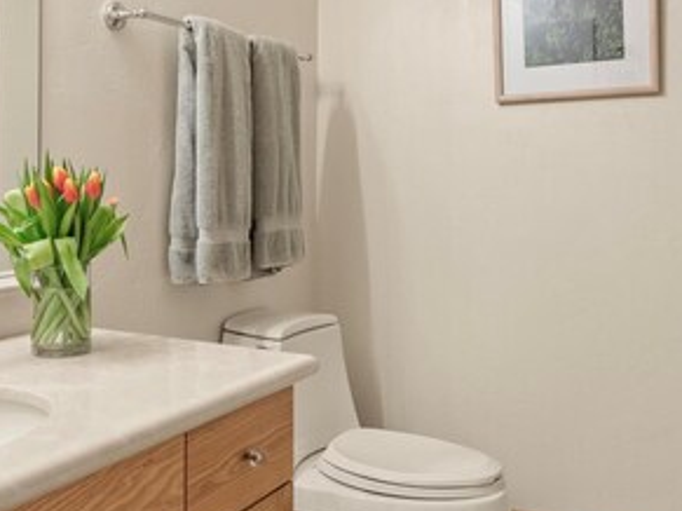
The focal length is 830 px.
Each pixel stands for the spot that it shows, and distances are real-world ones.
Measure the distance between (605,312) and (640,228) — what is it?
25 centimetres

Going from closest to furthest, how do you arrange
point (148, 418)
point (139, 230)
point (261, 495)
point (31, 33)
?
1. point (148, 418)
2. point (261, 495)
3. point (31, 33)
4. point (139, 230)

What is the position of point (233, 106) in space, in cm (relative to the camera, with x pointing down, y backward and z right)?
(-36, -198, -26)

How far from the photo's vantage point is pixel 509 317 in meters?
2.43

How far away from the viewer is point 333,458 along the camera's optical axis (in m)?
2.04

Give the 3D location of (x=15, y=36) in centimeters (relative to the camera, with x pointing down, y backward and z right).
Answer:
(-43, -155, -64)

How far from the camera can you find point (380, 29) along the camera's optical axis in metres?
2.55

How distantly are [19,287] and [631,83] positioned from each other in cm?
164

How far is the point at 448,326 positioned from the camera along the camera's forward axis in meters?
2.53

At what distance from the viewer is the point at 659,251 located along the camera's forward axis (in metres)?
2.24

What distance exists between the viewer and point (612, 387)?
2328 millimetres

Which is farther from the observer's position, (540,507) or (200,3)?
(540,507)

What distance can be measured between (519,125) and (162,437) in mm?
1666

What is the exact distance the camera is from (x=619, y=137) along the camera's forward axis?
226cm

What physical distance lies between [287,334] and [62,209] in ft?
3.07

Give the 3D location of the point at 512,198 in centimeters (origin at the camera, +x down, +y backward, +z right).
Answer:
(-17, -240, 48)

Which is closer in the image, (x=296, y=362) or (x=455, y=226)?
(x=296, y=362)

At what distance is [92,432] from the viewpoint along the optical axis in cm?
92

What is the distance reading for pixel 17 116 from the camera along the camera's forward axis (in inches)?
61.5

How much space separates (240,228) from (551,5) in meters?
1.08

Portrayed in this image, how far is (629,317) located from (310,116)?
1.11m

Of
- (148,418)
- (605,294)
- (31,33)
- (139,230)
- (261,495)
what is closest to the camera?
(148,418)

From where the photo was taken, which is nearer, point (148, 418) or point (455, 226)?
point (148, 418)
